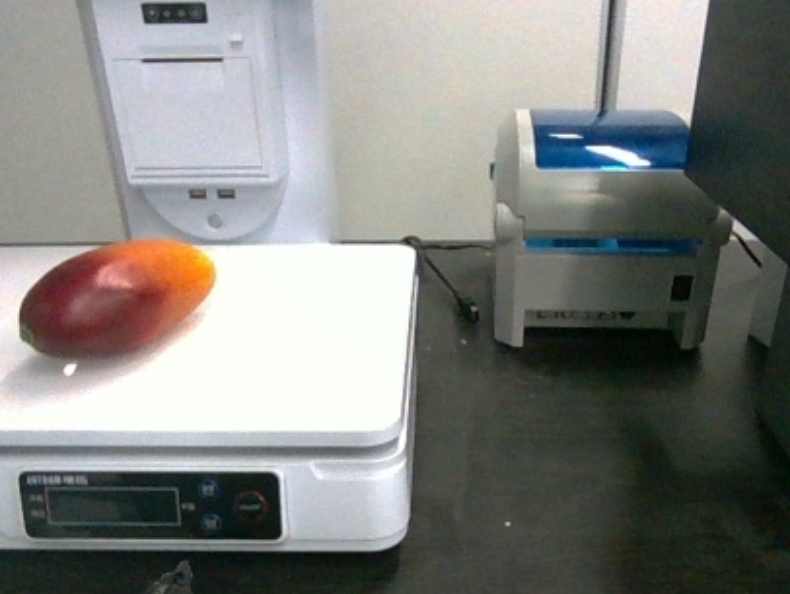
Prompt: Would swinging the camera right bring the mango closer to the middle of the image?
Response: No

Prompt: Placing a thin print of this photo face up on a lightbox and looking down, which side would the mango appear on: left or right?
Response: Left

